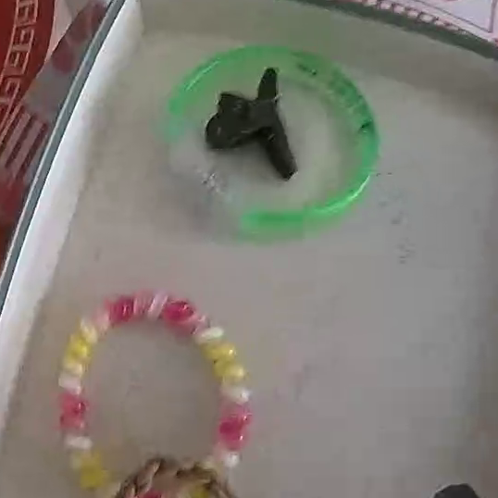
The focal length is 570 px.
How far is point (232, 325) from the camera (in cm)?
19.2
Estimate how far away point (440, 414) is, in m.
0.183
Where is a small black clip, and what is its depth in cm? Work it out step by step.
Location: (238, 123)
Edges: (204, 139), (283, 122)
Size in the image = sqrt((283 - 204)^2 + (139 - 122)^2) = 81 px
Real size: about 2.9 cm
Distance from the camera = focal length * real size / size in the image = 570 * 2.9 / 81 = 20.4 cm
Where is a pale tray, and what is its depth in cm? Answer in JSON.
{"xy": [459, 331], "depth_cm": 18.8}
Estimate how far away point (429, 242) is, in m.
0.195
